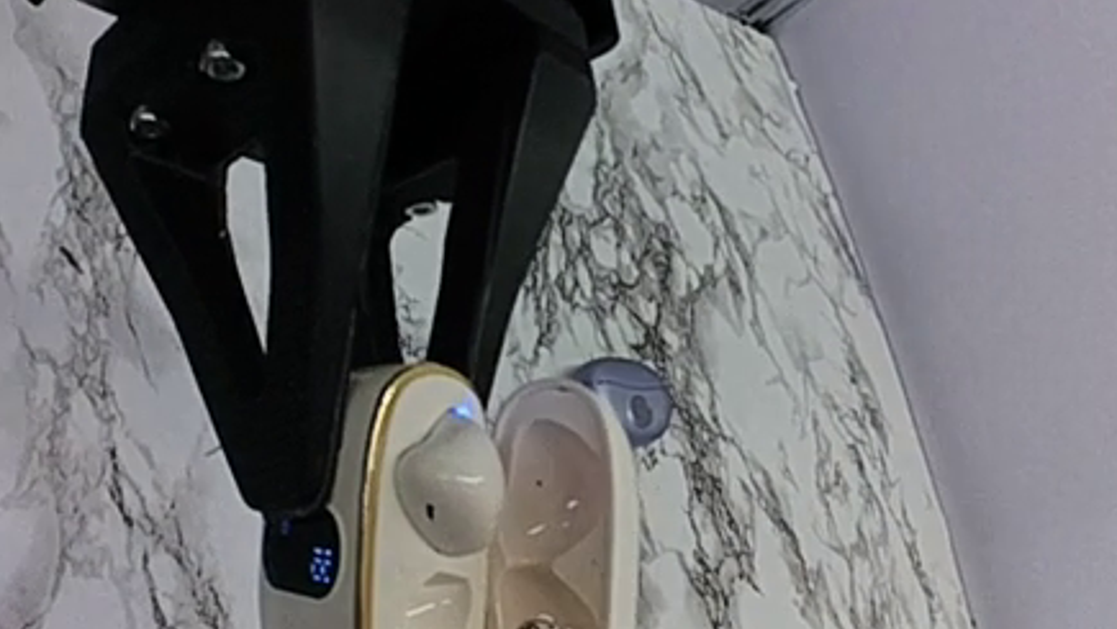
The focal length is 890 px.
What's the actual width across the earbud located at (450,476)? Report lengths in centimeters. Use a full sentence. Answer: The earbud located at (450,476) is approximately 1.4 cm in width.
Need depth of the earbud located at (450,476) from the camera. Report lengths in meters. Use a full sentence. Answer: The range from the camera to the earbud located at (450,476) is 0.107 m.
